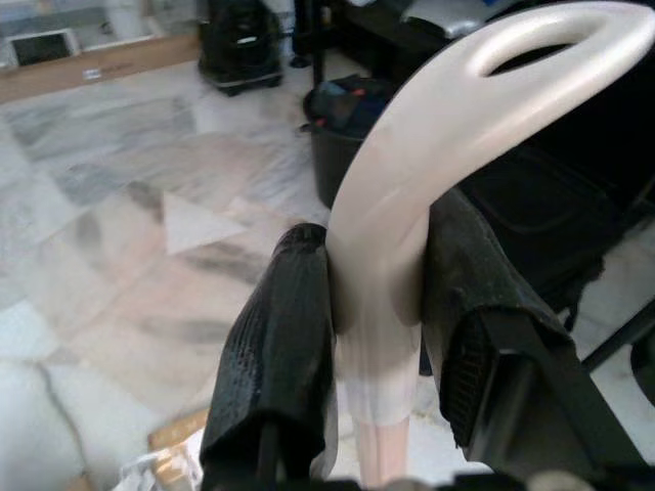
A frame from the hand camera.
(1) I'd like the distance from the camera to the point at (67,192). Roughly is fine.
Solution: I'd say 124 cm.
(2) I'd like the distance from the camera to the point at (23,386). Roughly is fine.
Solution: I'd say 85 cm.
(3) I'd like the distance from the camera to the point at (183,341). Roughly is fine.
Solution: I'd say 91 cm.
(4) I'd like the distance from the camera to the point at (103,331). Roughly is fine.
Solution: I'd say 92 cm.
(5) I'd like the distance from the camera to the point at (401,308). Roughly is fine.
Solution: I'd say 8 cm.
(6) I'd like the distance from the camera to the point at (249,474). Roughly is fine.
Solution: I'd say 8 cm.
